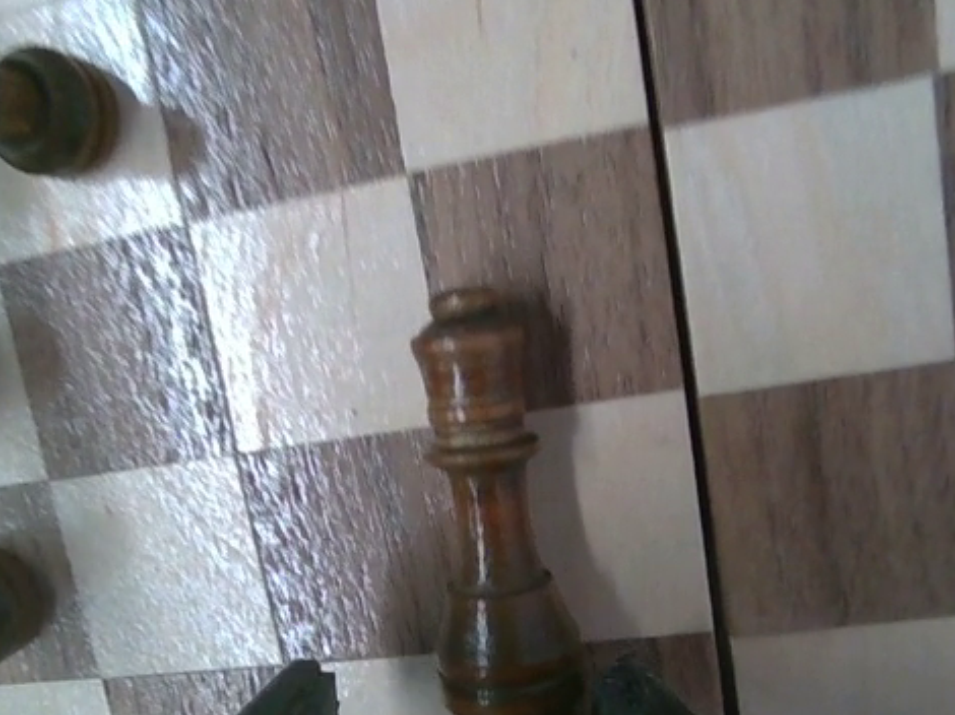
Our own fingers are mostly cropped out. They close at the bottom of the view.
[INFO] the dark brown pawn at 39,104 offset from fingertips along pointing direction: 2.5 cm
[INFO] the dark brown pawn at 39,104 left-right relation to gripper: left
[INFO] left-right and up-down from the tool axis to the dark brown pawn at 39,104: left by 4.9 cm, then up by 6.5 cm
